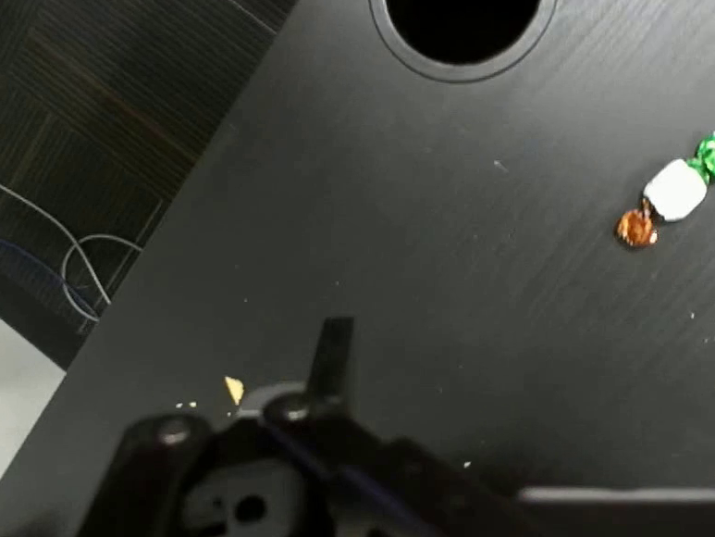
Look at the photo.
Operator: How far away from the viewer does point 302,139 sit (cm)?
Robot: 34.1
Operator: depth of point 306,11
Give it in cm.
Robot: 33.1
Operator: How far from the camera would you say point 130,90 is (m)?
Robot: 1.186
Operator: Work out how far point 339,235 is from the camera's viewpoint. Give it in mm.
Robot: 344
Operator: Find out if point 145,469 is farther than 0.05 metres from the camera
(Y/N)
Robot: Y
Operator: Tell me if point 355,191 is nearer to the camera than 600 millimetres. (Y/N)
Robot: Y
